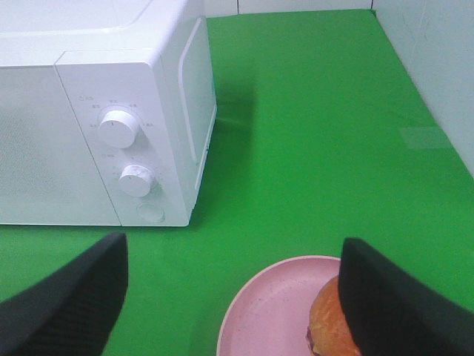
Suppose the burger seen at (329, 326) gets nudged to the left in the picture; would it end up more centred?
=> yes
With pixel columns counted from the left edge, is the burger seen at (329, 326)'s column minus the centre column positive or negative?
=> positive
